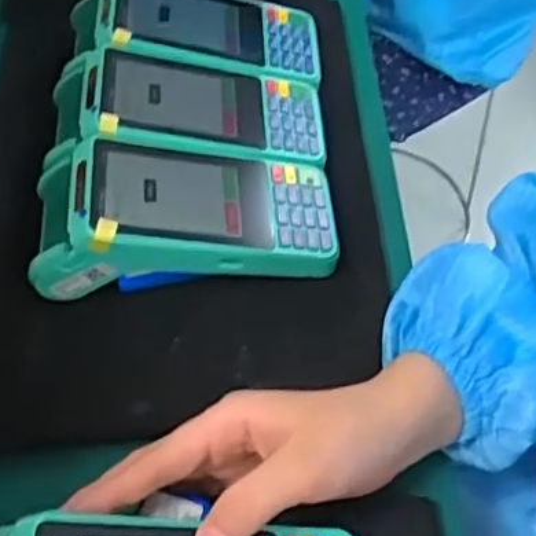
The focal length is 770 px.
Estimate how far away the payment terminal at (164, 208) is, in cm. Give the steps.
Opposite edges: (28, 267), (339, 237)
Real span ≈ 17.9 cm
Span in the image = sqrt((339 - 28)^2 + (267 - 237)^2) = 312 px
Depth = focal length * real span / span in the image = 770 * 17.9 / 312 = 44.2 cm
